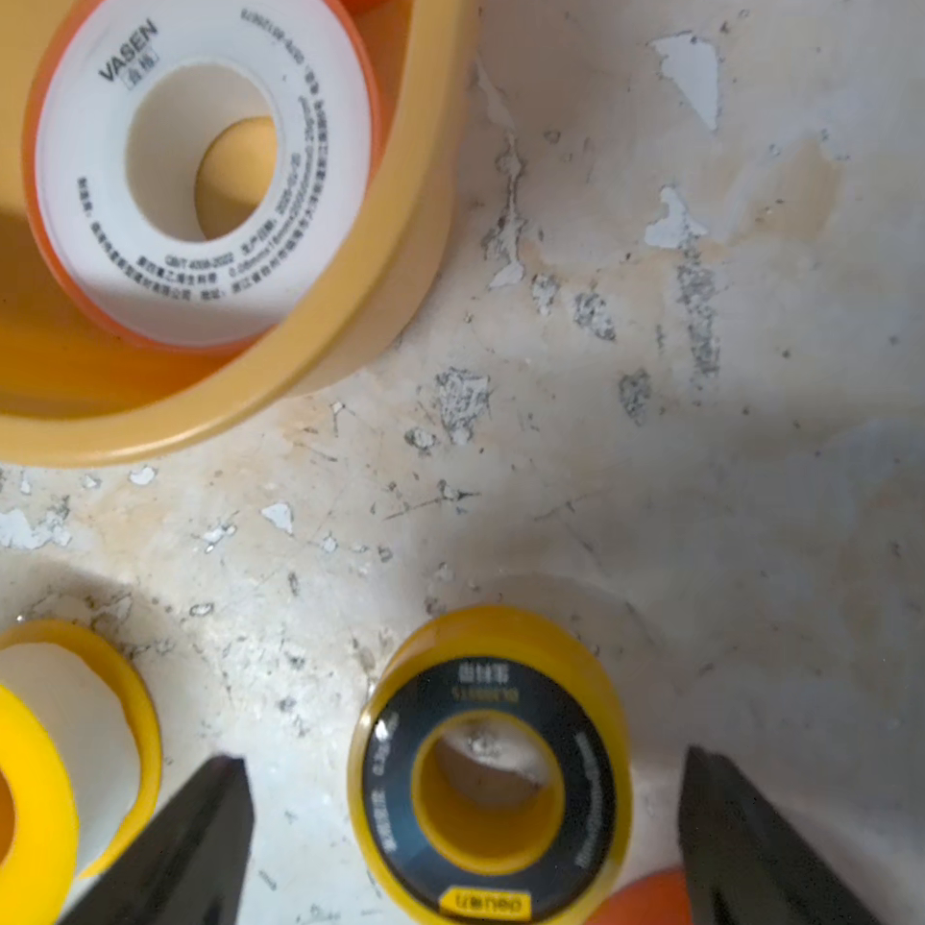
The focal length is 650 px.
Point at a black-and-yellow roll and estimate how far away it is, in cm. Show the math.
Position in the image: (497, 877)
Edge pixels: (348, 778), (628, 778)
Size in pixels = 628 - 348 = 280 px
Real size: about 5.3 cm
Depth = focal length * real size / size in pixels = 650 * 5.3 / 280 = 12.3 cm
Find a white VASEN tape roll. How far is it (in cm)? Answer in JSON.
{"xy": [208, 36], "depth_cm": 11.6}
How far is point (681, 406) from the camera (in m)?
0.13
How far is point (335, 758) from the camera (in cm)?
14.3
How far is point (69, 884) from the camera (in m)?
0.12
